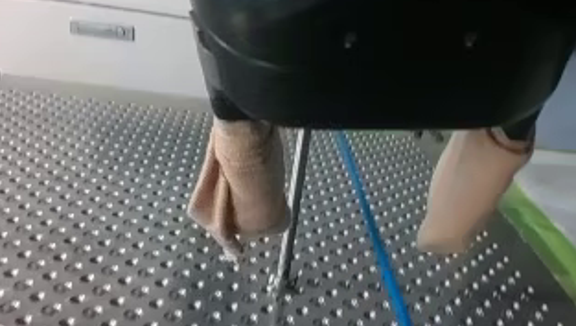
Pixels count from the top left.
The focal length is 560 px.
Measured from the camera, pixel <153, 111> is 63.2cm away.
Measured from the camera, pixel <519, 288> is 37.0cm away.
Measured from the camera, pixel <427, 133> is 69.5cm away.
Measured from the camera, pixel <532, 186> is 57.1cm away.
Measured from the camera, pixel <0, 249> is 33.8cm away.
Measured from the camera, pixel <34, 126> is 53.4cm away.
